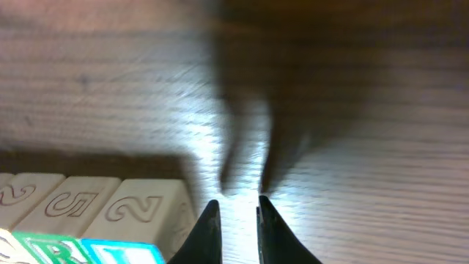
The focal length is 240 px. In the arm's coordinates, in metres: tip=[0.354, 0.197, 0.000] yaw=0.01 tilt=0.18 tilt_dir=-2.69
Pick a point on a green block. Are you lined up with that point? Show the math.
Green block: pixel (54, 248)
Going straight down, the gripper lands at: (235, 200)
Gap right in the image ≈ -0.066 m
Gap up in the image ≈ -0.007 m
Image right, in the arm's axes = (cos(yaw), sin(yaw)) = (cos(0.01), sin(0.01)) = (1.000, 0.010)
Image up, in the arm's axes = (-sin(yaw), cos(yaw)) = (-0.010, 1.000)
Move = gap right * image right + gap up * image up = -0.066 * (1.000, 0.010) + (-0.007) * (-0.010, 1.000) = (-0.066, -0.008) m
New position = tip + move = (0.354, 0.197) + (-0.066, -0.008) = (0.288, 0.189) m
Distance to move = sqrt((-0.066)^2 + (-0.008)^2) = 0.066 m
Lined up (within 0.02 m)? 0.066 >= 0.02, so no
